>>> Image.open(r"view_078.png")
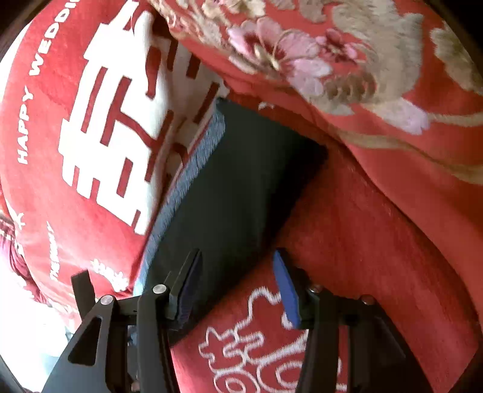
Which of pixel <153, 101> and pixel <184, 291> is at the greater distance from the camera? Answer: Pixel <153, 101>
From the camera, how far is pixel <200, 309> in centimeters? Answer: 17.0 cm
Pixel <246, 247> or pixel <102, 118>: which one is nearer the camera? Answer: Pixel <246, 247>
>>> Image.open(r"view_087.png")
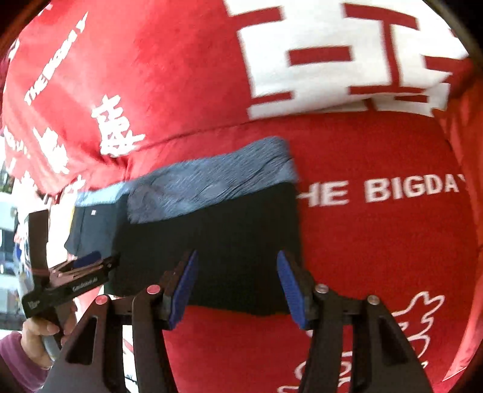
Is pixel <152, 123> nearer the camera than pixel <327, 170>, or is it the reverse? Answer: Pixel <327, 170>
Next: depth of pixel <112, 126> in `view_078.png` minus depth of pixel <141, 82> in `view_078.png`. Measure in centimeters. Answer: 2.8 cm
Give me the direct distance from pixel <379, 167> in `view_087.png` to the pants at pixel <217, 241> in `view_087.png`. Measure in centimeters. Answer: 20.2 cm
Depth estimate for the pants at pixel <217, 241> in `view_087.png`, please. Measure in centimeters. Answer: 20.1 cm
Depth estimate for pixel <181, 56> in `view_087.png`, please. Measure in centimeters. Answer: 15.0 cm
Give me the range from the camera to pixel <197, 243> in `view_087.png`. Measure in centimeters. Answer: 20.9 cm
